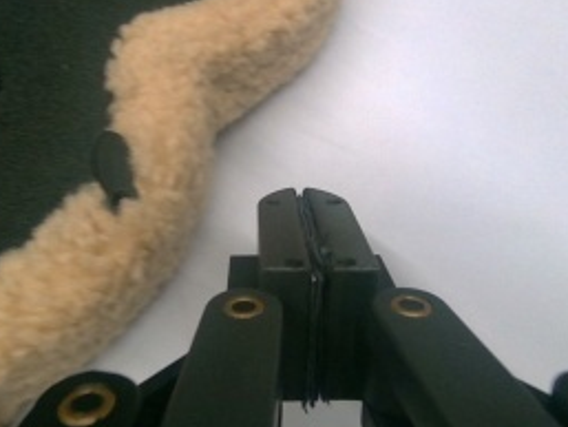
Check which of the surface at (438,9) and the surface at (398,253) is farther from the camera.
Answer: the surface at (438,9)
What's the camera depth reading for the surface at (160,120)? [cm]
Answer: approx. 10.3 centimetres
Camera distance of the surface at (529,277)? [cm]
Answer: approx. 12.6 centimetres
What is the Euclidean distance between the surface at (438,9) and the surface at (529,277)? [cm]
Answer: approx. 9.5 centimetres
